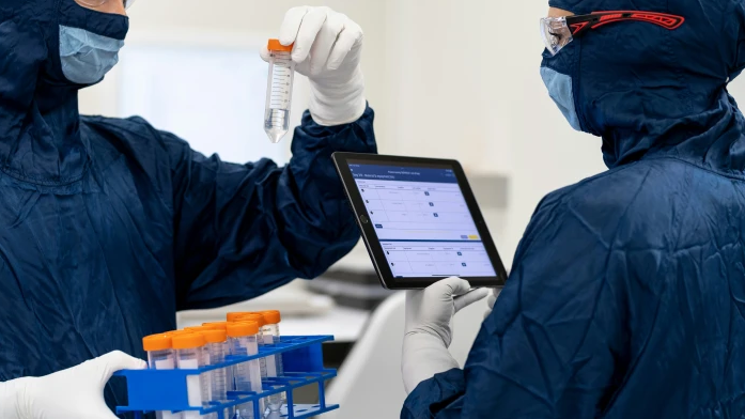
> the tablet computer at x=418, y=220 broader than 0.073 metres
yep
> Jaw opening for the sample vial with orange cap at x=278, y=90?
approx. 0.03 metres
> Can u tell how long the sample vial with orange cap at x=278, y=90 is
approx. 0.12 metres
> Work out how long the tablet computer at x=418, y=220 is.
approx. 0.24 metres
> The white latex glove at x=326, y=61 — how wide is it in reality?
approx. 0.11 metres
